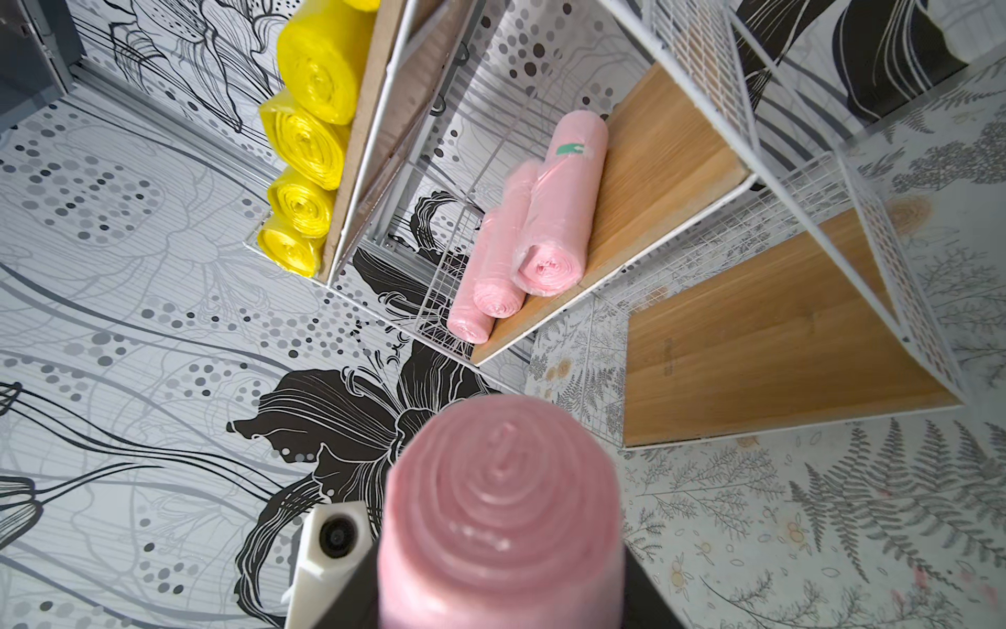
Query: Is the pale pink roll @ (550, 256) more than 31 mm in width? True or false?
Result: True
Query: How much length does the pale pink roll @ (550, 256) have, in millimeters?
Result: The maximum extent of the pale pink roll @ (550, 256) is roughly 152 mm.
